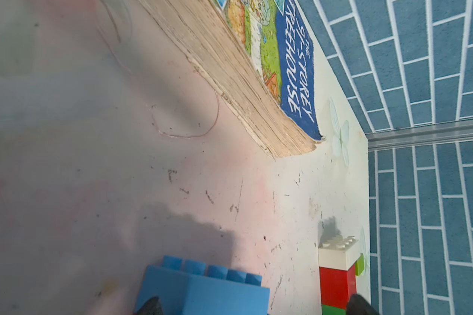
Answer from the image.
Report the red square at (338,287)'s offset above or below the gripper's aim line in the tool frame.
6.0 inches down
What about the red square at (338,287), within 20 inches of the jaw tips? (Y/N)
Y
